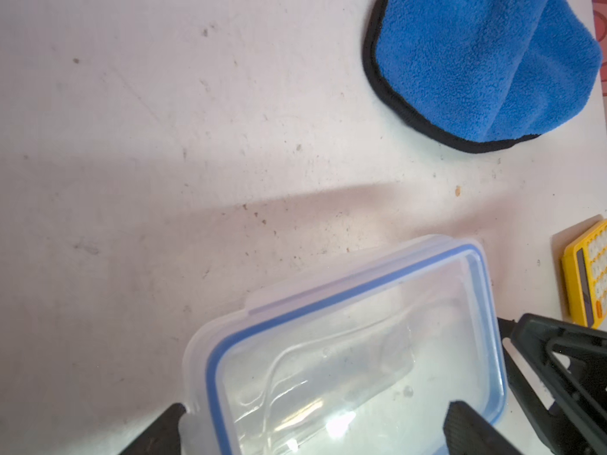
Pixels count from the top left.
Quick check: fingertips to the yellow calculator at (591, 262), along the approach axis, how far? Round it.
about 19 centimeters

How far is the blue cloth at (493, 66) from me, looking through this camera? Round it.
about 19 centimeters

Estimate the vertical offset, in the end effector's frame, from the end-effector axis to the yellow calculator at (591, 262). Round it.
5 centimeters down

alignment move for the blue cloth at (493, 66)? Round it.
11 centimeters right, 11 centimeters up

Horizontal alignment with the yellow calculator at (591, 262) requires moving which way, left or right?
right

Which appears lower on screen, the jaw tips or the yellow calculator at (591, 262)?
the jaw tips

